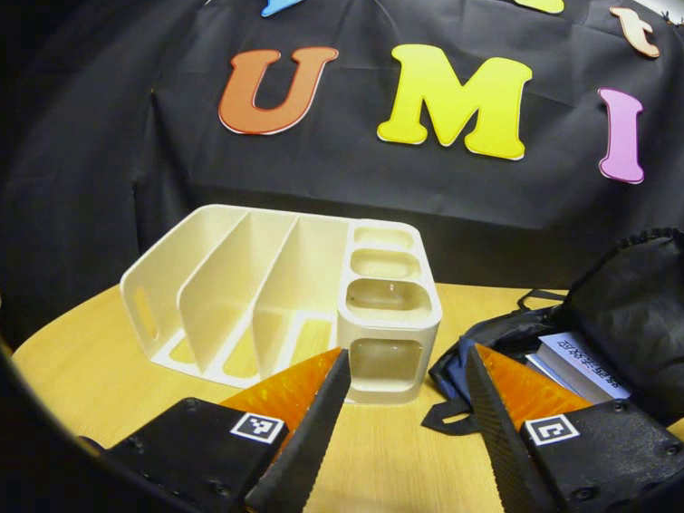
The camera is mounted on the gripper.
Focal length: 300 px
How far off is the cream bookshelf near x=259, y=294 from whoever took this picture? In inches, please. It's roughly 10.8 in from the lens.
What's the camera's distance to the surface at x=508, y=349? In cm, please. 31.7 cm from the camera.
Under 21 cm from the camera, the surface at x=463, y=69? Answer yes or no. no
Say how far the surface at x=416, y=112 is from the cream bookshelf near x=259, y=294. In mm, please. It's about 537 mm.
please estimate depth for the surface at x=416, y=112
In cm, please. The camera is 54.5 cm from the surface at x=416, y=112.
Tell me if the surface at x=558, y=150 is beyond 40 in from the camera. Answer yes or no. no
